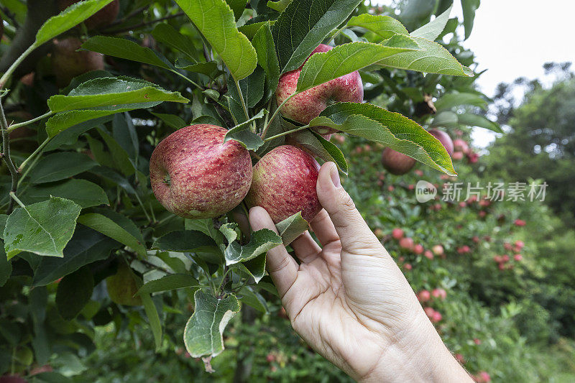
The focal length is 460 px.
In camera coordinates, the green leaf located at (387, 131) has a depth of 306 millimeters.
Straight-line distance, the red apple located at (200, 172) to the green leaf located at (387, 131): 132 millimeters.
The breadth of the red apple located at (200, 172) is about 73 millimeters.
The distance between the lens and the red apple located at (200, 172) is 325 millimeters.
